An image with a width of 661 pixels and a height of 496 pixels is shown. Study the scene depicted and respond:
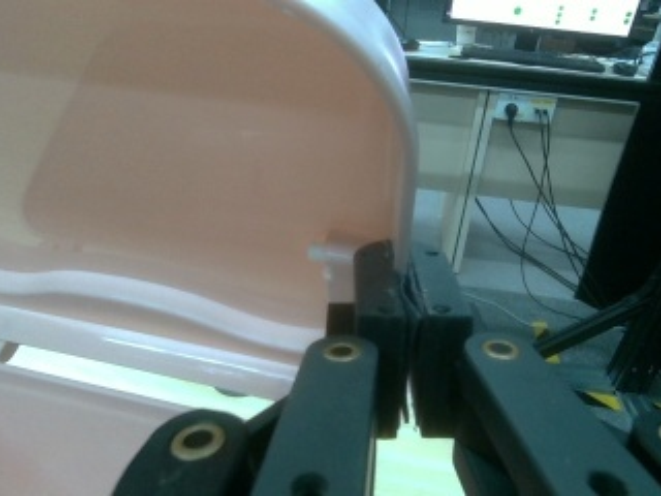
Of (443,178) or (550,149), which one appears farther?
(443,178)

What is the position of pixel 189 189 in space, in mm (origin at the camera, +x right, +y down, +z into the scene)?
(-55, -23, 178)

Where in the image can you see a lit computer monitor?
(546, 15)

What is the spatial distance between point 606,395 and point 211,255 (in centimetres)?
127.5

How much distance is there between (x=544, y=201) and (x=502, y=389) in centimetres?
149.6

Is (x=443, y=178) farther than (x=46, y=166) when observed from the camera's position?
Yes

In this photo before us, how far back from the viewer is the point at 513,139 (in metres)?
1.334

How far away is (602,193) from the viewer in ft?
4.388

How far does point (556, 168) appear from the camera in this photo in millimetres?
1337

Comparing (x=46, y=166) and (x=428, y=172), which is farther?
(x=428, y=172)

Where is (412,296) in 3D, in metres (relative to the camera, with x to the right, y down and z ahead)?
(0.016, 0.010, 0.087)

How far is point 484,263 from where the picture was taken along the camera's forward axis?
1.672 metres

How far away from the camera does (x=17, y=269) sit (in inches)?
8.17

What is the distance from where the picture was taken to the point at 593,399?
3.658ft

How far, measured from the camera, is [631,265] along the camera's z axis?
1118mm

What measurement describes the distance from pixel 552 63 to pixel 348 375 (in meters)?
1.526

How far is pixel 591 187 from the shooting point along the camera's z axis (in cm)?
133.7

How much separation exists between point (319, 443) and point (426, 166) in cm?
146.5
